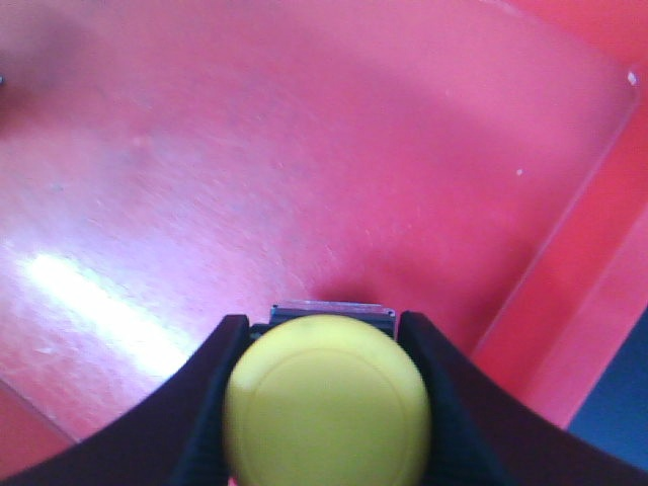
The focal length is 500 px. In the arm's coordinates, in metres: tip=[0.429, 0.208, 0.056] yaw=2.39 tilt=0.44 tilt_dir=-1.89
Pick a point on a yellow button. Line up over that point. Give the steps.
Yellow button: at (327, 404)
Spot straight below the gripper: (323, 351)
Error right in the picture ~ 0.006 m
Error up in the picture ~ -0.004 m
Picture right, in the arm's axes = (cos(yaw), sin(yaw)) = (cos(2.39), sin(2.39)) = (-0.731, 0.683)
Picture up, in the arm's axes = (-sin(yaw), cos(yaw)) = (-0.683, -0.731)
Move = error right * picture right + error up * picture up = 0.006 * (-0.731, 0.683) + (-0.004) * (-0.683, -0.731) = (-0.002, 0.007) m
Target = tip + move = (0.429, 0.208) + (-0.002, 0.007) = (0.427, 0.215) m
Length of the move = sqrt((-0.002)**2 + 0.007**2) = 0.007 m
Lined up already (within 0.02 m)? 0.007 < 0.02, so yes
